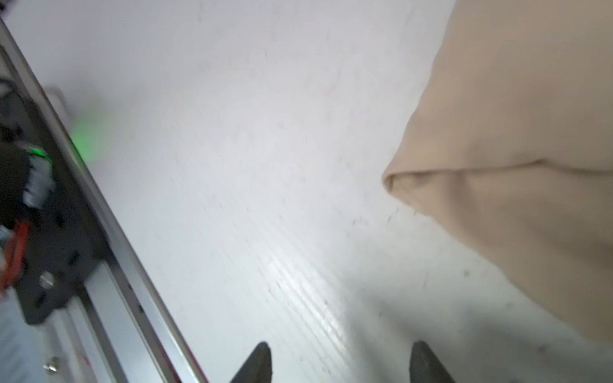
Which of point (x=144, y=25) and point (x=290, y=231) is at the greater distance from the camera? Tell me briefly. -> Farther: point (x=144, y=25)
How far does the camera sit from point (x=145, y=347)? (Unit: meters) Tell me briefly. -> About 0.185 m.
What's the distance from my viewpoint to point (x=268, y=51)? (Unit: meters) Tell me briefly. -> About 0.199 m from the camera.
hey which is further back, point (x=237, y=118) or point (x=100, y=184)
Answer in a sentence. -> Point (x=100, y=184) is more distant.
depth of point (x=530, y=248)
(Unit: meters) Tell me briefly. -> Depth: 0.109 m.
